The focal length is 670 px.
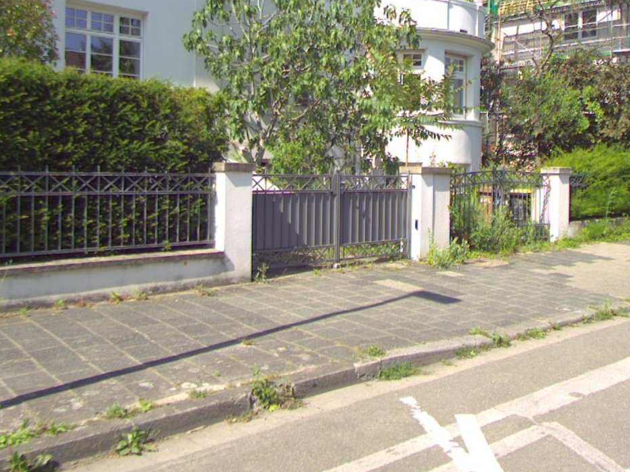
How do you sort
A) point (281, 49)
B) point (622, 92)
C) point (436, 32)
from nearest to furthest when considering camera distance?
point (281, 49), point (436, 32), point (622, 92)

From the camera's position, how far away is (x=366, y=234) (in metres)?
9.55

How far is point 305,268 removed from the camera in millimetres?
8960

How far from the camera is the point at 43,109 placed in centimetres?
669

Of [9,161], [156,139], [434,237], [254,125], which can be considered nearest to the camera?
[9,161]

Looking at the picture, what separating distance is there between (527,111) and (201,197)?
1703cm

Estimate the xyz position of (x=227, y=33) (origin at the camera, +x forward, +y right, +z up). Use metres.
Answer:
(15.62, -2.07, 4.61)

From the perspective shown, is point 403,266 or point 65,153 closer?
point 65,153

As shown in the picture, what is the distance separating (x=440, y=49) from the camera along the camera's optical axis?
59.1ft

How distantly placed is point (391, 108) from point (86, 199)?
24.1 feet

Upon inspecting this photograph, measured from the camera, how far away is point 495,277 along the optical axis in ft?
29.5

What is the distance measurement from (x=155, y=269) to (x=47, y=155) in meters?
1.59

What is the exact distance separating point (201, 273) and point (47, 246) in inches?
66.6

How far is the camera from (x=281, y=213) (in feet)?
28.0

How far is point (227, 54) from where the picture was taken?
12.8m

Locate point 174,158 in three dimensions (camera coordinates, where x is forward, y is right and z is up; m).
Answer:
(7.51, -1.58, 0.84)

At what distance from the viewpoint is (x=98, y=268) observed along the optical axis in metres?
6.92

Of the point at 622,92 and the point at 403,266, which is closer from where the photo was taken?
the point at 403,266

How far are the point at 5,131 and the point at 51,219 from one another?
96 centimetres

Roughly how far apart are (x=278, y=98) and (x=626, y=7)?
60.9 ft

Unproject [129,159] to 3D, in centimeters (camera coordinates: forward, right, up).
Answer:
(724, -200, 80)

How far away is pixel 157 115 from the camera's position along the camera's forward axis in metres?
7.45

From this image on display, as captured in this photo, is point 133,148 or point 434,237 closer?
point 133,148
